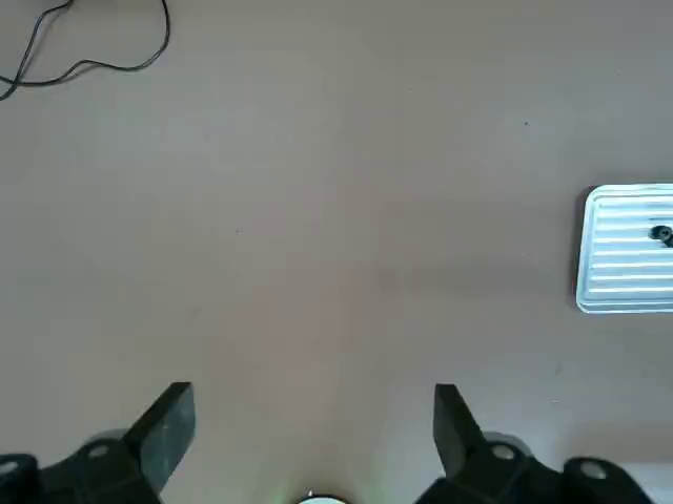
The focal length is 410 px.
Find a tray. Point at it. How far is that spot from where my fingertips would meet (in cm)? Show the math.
Where the fingertips would meet: pixel (316, 390), depth ≈ 15.6 cm
Tray: pixel (630, 264), depth ≈ 62.6 cm
Ahead = object depth - fingertip depth = 62.6 - 15.6 = 47.0 cm
Right of the fingertips ≈ 46.0 cm
Down from the fingertips ≈ -4.1 cm
Distance = √(ahead² + right² + down²) = √(47.0² + 46.0² + (-4.1)²) = 65.9 cm
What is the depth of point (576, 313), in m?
0.648
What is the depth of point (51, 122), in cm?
59.3
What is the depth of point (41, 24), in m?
0.565
